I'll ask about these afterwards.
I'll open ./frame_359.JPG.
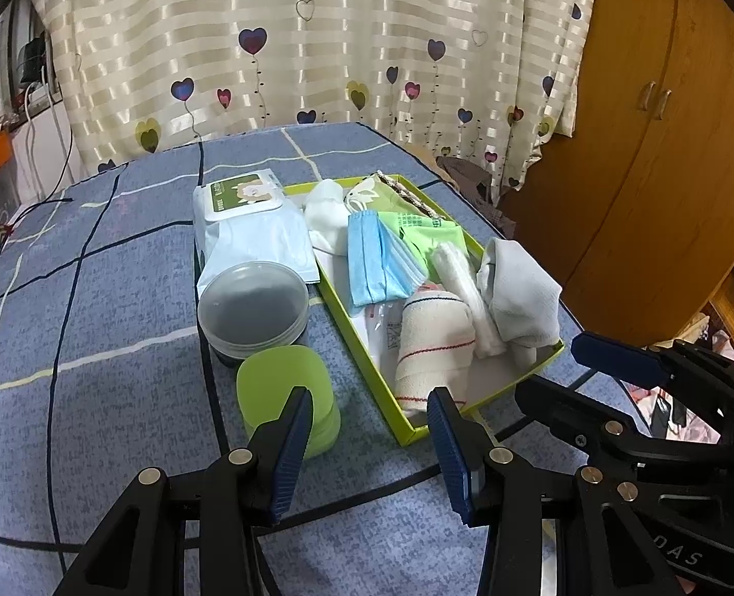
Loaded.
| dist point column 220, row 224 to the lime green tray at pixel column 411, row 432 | 19.3 centimetres |
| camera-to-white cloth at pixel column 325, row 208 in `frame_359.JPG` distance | 28.0 centimetres |
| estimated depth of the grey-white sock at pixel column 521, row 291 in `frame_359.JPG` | 21.4 centimetres |
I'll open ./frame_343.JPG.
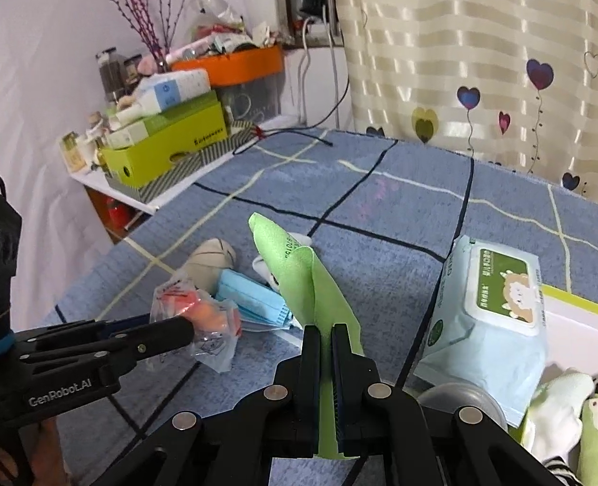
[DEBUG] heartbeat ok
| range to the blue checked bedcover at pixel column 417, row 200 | 39.4 centimetres |
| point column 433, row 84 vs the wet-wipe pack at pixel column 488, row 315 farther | point column 433, row 84 |
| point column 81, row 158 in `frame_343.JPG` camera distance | 81.2 centimetres |
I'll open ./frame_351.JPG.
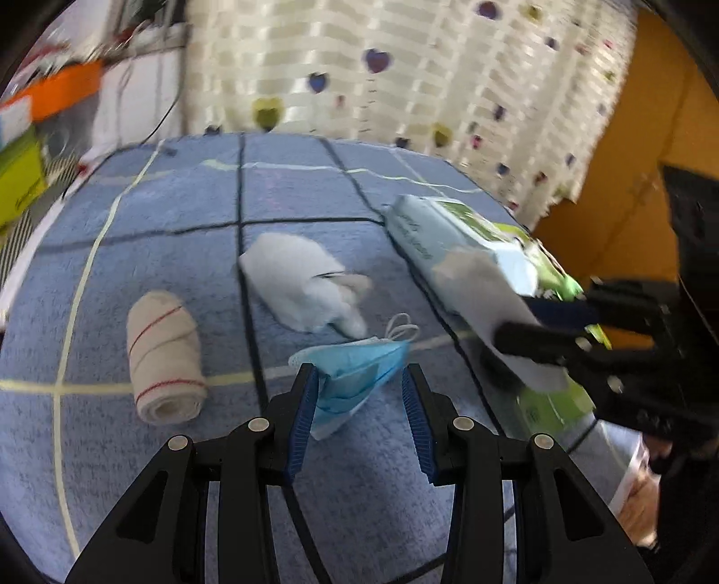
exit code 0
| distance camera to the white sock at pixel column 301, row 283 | 16.4 centimetres |
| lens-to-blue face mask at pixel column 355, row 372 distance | 13.1 centimetres |
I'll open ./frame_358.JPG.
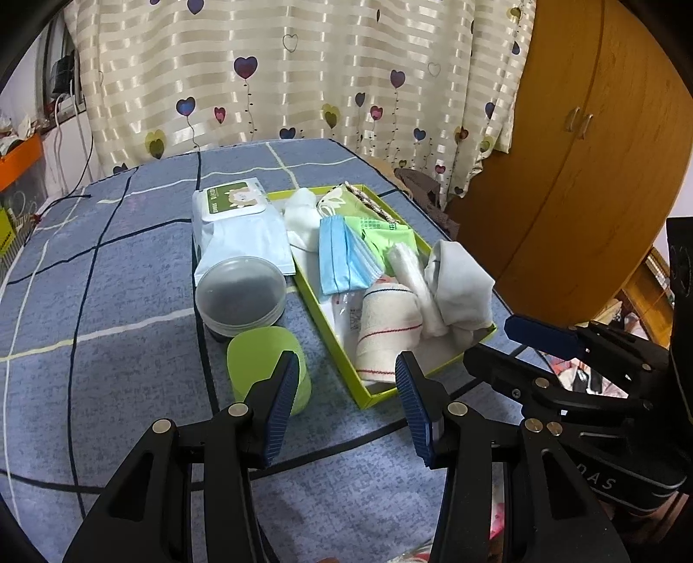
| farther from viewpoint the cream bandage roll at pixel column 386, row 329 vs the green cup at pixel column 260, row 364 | the cream bandage roll |
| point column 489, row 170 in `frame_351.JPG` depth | 84.6 centimetres |
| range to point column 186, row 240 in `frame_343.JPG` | 38.6 centimetres |
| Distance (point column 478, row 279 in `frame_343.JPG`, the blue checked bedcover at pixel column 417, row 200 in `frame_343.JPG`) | 22.2 centimetres |
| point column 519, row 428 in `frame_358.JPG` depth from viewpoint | 6.3 centimetres |
